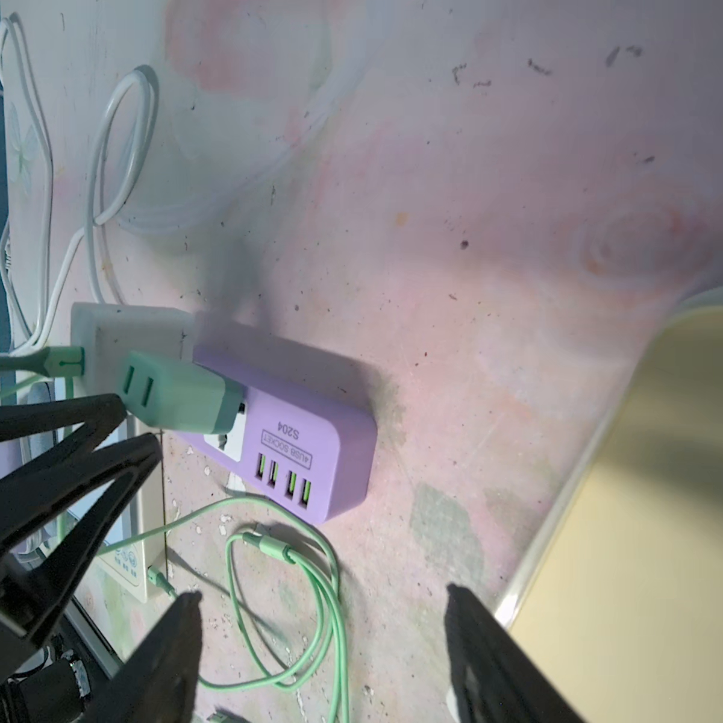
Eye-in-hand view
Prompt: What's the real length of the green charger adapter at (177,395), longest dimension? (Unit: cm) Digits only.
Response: 5.8

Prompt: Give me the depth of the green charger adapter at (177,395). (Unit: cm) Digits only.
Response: 19.0

